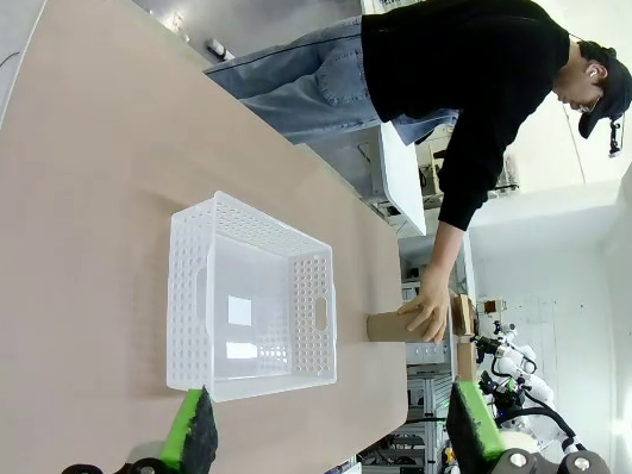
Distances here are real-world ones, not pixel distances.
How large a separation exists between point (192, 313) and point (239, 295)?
152mm

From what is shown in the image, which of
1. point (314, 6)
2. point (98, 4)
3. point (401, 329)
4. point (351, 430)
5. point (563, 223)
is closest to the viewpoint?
point (98, 4)

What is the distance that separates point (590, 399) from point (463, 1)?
4522mm

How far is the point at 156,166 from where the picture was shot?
0.458 m

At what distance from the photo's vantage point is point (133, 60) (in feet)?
1.438

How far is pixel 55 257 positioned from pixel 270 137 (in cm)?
44.0

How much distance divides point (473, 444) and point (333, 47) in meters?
1.052

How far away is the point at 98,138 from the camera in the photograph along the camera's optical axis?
38.6 cm

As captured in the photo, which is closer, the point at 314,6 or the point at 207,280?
the point at 207,280

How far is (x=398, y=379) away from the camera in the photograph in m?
1.122

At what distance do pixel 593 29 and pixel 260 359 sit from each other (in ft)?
15.235

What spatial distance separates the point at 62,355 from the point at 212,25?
1957 mm

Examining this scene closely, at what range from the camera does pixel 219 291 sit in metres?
0.527

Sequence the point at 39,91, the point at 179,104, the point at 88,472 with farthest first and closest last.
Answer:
the point at 179,104 → the point at 39,91 → the point at 88,472

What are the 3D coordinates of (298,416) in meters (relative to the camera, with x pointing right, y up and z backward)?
(-0.029, -0.282, -0.641)

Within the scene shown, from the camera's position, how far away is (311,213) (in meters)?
0.788

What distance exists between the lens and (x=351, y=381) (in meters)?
0.845

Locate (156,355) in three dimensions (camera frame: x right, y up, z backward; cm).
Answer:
(-16.6, -12.1, -41.5)

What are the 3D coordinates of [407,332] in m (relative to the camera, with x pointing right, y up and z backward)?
(0.212, -0.220, -0.963)

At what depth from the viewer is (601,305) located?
12.459 ft

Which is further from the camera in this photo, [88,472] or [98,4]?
[98,4]

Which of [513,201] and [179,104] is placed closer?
[179,104]

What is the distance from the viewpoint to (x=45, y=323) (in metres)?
0.308
